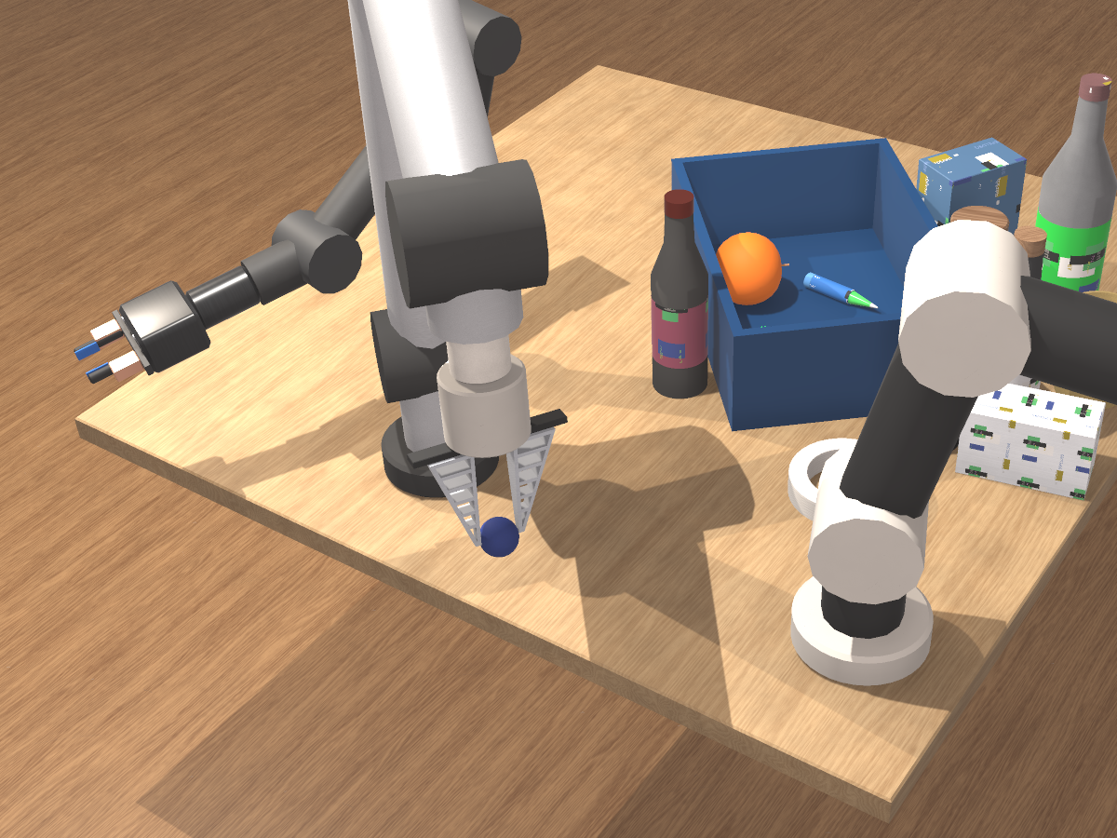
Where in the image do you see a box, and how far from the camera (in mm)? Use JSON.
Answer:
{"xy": [1032, 439], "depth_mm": 1559}

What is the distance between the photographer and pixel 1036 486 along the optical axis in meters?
1.589

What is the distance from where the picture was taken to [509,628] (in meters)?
1.489

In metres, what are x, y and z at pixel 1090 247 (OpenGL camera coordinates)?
(0.562, 0.181, -1.707)

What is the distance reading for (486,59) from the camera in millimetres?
1629

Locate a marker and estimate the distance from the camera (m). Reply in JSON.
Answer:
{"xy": [835, 290], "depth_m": 1.864}

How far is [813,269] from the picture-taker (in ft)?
6.329

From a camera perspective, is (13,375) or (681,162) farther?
(13,375)

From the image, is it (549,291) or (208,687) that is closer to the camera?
(549,291)

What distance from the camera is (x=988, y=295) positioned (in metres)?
1.148

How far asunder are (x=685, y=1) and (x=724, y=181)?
2.587 meters

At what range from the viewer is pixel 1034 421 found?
1.554 metres

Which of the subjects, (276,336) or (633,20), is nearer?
(276,336)

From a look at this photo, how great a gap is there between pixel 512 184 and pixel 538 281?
0.237 feet

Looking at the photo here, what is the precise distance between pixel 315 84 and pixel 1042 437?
2879 millimetres

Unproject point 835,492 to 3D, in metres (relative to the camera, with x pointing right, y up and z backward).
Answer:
(0.229, -0.060, -1.339)

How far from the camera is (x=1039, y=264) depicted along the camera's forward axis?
154.3cm

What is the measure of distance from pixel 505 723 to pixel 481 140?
136.1cm

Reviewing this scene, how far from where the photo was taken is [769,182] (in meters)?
1.943
